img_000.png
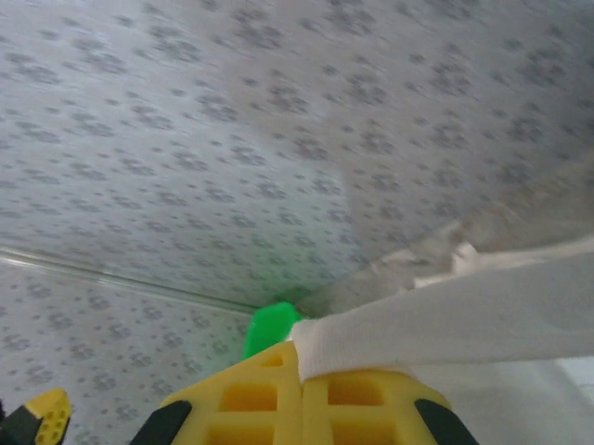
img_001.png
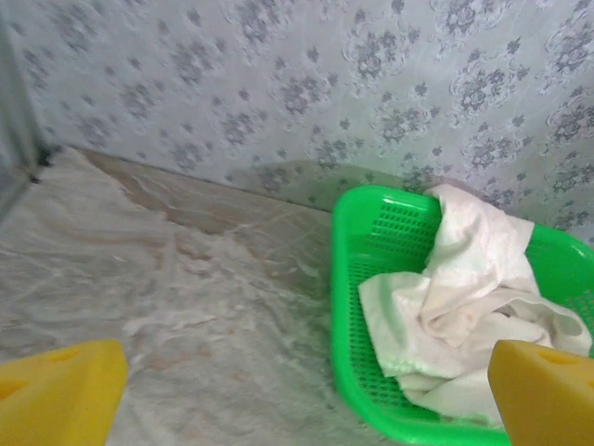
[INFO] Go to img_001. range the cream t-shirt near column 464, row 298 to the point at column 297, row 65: 31.5 cm
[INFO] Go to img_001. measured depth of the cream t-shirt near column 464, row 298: 41.8 cm
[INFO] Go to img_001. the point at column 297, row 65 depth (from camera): 36.4 cm
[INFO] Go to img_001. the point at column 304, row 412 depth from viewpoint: 35.2 cm
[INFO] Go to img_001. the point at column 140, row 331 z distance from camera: 35.5 cm
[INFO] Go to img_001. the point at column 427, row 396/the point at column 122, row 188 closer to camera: The point at column 427, row 396
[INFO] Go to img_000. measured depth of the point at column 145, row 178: 56.2 cm
